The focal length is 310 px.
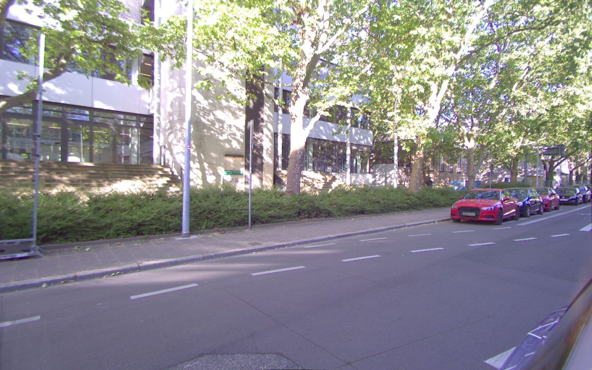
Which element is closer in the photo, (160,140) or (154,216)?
(154,216)

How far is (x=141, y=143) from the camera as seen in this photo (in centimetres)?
2130

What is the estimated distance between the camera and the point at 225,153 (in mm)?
17724

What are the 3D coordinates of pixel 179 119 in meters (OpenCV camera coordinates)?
(-6.09, -3.24, 16.53)

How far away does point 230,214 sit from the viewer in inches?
367

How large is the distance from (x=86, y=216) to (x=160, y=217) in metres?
1.67

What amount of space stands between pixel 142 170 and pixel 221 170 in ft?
13.7

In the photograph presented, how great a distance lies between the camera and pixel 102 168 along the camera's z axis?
46.6 ft

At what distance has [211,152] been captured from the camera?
56.3ft

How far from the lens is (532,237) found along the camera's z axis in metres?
8.61

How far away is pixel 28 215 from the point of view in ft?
20.8

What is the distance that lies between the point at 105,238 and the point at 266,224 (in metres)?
4.45

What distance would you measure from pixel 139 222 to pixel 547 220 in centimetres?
1567

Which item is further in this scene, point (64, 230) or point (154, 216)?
point (154, 216)

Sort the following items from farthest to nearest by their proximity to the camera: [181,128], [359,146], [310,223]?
[359,146]
[181,128]
[310,223]

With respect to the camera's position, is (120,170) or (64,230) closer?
(64,230)

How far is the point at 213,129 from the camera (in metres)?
17.3

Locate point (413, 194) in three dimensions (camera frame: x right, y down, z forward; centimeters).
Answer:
(646, 68, 1626)

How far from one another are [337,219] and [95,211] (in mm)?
7853

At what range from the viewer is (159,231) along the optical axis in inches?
309

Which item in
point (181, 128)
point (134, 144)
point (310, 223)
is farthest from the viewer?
point (134, 144)

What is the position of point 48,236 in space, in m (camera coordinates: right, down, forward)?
(-5.21, 1.14, 6.53)

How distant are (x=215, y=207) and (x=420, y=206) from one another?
11.4m
